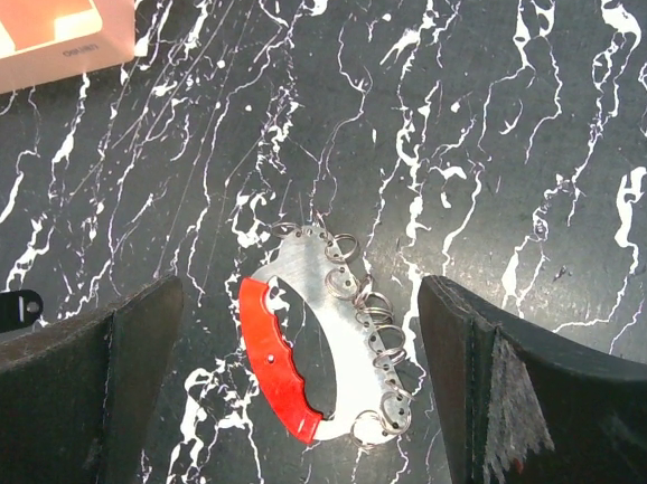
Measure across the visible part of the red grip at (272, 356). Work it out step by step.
Actual size ≈ 11.5 cm
Opposite edges: (242, 284), (308, 443)
Size in pixels = sqrt((308 - 242)^2 + (443 - 284)^2) = 172 px
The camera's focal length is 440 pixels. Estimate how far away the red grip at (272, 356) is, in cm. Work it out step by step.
Depth = focal length * actual size / size in pixels = 440 * 11.5 / 172 = 29.4 cm
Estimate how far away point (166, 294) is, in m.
0.132
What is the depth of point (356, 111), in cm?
32.3
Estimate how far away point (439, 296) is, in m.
0.125
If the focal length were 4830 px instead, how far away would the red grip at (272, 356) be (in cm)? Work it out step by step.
Depth = focal length * actual size / size in pixels = 4830 * 11.5 / 172 = 322.9 cm
